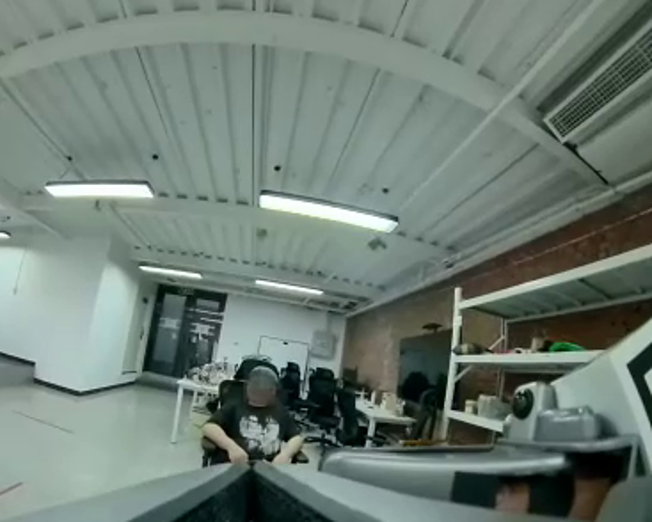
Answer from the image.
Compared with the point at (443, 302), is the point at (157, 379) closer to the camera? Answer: No
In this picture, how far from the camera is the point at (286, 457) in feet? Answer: 4.0 ft
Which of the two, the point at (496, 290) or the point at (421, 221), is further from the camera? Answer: The point at (421, 221)
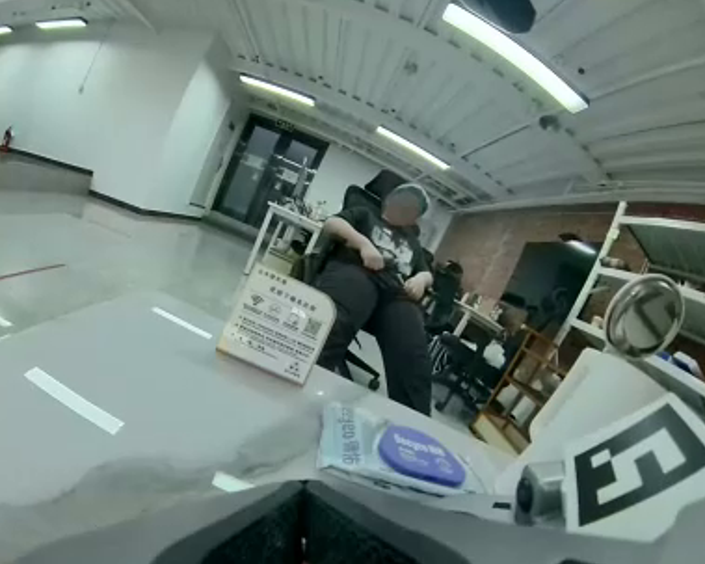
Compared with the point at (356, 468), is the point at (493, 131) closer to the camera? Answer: No
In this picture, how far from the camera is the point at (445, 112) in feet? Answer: 11.6 ft
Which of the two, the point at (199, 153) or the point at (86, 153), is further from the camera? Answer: The point at (199, 153)
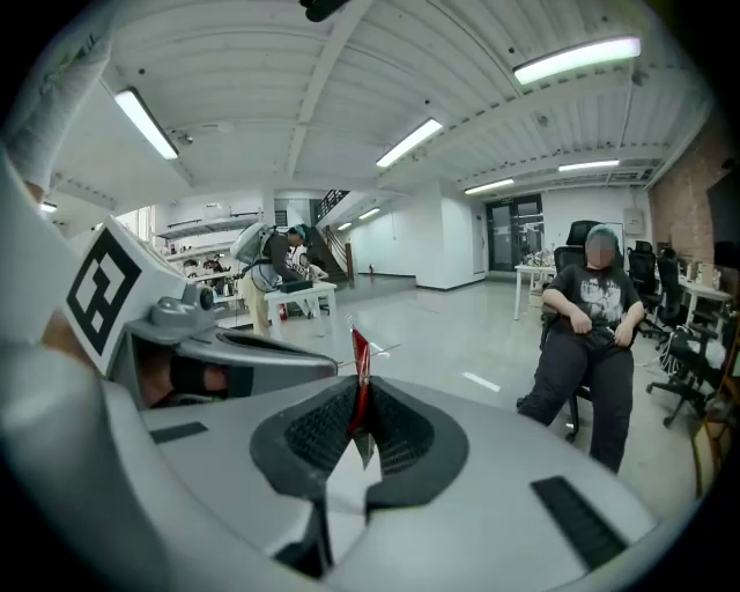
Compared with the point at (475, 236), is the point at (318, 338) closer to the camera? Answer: Yes
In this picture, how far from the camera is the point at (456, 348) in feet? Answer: 5.3 ft
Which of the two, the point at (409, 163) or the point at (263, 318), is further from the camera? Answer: The point at (409, 163)
